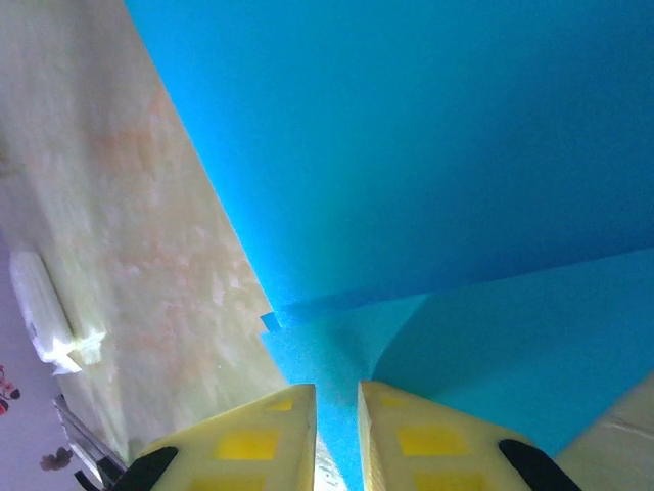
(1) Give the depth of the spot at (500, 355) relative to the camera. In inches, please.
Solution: About 3.2 in
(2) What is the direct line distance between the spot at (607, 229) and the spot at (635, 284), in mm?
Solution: About 10 mm
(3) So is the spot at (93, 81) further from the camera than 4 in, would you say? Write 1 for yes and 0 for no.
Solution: 1
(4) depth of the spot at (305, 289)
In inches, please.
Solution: About 4.6 in
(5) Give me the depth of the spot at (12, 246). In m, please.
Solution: About 0.459 m
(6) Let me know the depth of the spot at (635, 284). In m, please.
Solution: About 0.063 m
